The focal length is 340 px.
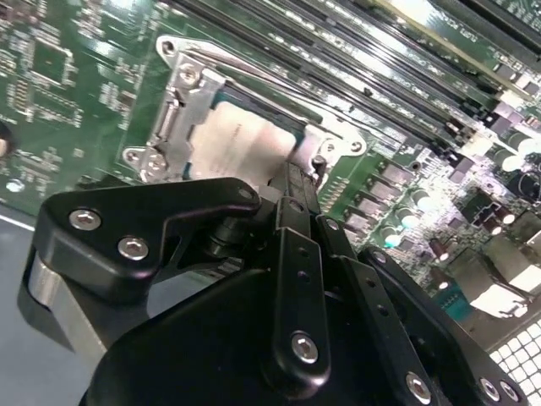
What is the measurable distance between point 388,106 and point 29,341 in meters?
0.24

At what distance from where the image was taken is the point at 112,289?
66mm

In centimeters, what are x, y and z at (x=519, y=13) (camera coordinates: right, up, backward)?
(9.9, 7.4, -13.1)

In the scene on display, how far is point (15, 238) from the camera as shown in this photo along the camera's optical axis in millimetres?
179

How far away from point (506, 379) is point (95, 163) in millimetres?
185

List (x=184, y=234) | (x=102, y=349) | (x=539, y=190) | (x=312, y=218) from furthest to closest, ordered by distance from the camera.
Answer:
1. (x=539, y=190)
2. (x=312, y=218)
3. (x=184, y=234)
4. (x=102, y=349)

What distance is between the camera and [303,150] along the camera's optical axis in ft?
0.51

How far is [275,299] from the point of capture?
7.2 centimetres

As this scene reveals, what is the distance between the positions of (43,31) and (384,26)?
0.14 metres

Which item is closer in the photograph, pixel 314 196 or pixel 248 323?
pixel 248 323

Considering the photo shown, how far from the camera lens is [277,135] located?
0.15m

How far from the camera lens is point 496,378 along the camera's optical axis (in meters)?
0.08

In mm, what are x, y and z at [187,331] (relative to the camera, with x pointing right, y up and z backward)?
(-16, -25, -63)

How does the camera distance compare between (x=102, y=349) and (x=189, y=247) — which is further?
(x=189, y=247)

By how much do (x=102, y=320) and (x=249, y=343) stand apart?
0.095 ft

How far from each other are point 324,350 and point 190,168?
0.12m

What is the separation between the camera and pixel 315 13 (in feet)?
0.43

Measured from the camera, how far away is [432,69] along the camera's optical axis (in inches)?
5.58

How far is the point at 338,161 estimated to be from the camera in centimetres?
16.6

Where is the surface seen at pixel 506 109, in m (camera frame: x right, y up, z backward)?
(0.095, 0.036, -0.132)

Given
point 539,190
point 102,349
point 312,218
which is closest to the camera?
point 102,349

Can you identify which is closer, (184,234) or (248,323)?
(248,323)
